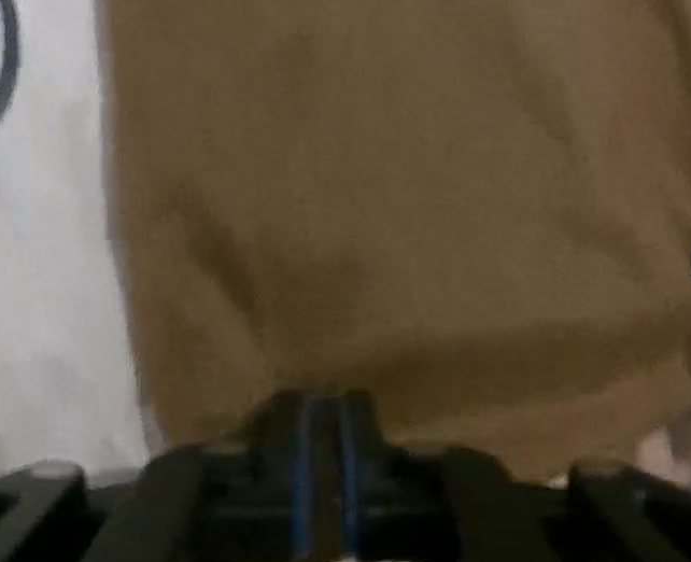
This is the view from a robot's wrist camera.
(1) Give me the range from the camera to the spot at pixel <490, 60>. [cm]
Solution: 21.3 cm.
(2) How much further from the camera does the spot at pixel <378, 270> appear to be than the spot at pixel <161, 214>? [cm]
Solution: 2.8 cm.
(3) Determine whether the spot at pixel <461, 136> is located at a distance greater than 10 cm from the camera. Answer yes or no.
Solution: Yes.
(4) Is the spot at pixel <398, 482> nearer the camera than the spot at pixel <647, 331>, or is it the reverse?
Solution: The spot at pixel <398, 482>.
